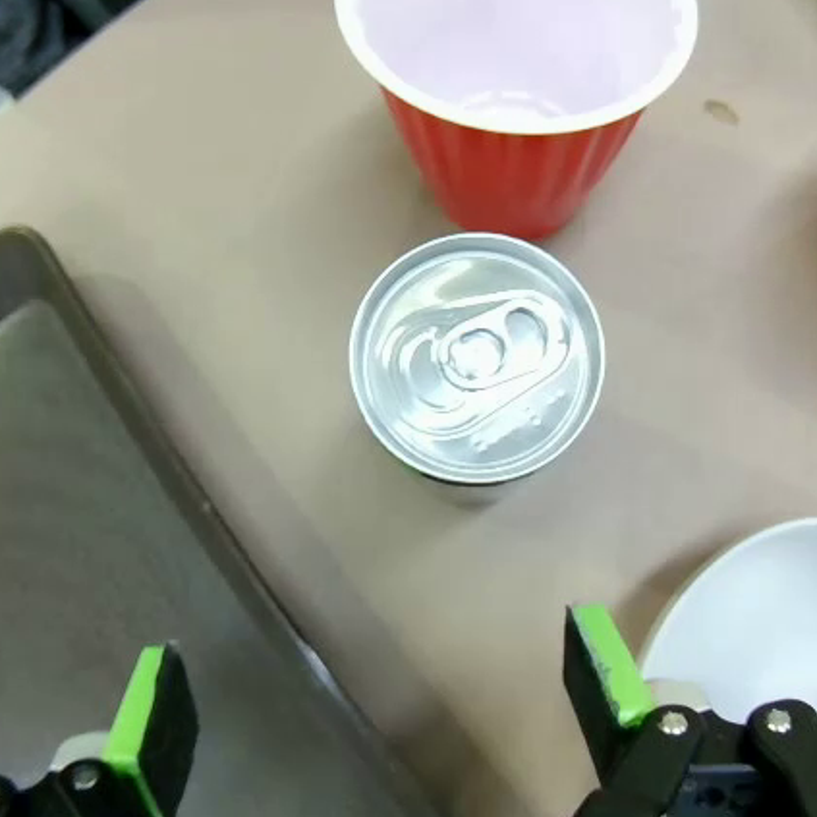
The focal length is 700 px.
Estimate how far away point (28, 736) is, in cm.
24.1
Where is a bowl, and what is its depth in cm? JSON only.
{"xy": [816, 613], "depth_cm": 19.7}
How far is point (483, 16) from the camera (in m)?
0.212
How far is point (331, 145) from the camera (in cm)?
27.7
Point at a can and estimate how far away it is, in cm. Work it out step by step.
Location: (478, 337)
Edge pixels: (350, 359), (603, 359)
Apparent span = 603 - 350 = 253 px
Real span ≈ 5.0 cm
Depth = focal length * real span / apparent span = 700 * 5.0 / 253 = 13.8 cm
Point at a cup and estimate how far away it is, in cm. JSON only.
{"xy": [516, 24], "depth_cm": 21.4}
